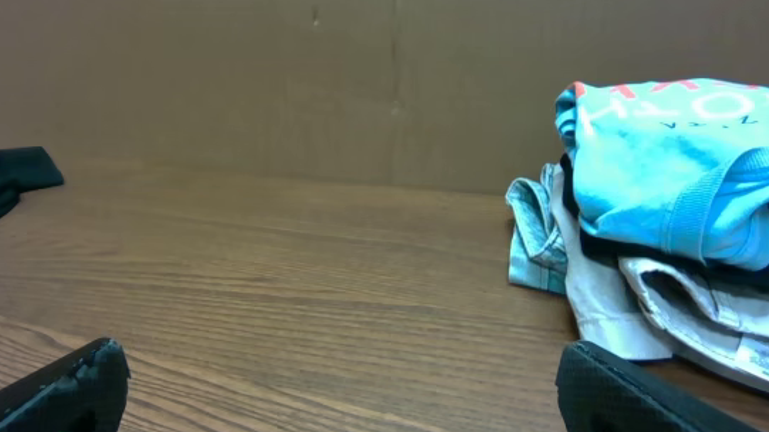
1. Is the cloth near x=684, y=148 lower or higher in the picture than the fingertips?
Higher.
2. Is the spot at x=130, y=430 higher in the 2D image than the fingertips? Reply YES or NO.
NO.
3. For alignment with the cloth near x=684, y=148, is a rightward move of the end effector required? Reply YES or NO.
YES
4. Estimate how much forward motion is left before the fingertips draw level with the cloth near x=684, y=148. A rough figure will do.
Approximately 22 centimeters.
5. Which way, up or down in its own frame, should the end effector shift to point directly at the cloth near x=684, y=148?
Down.
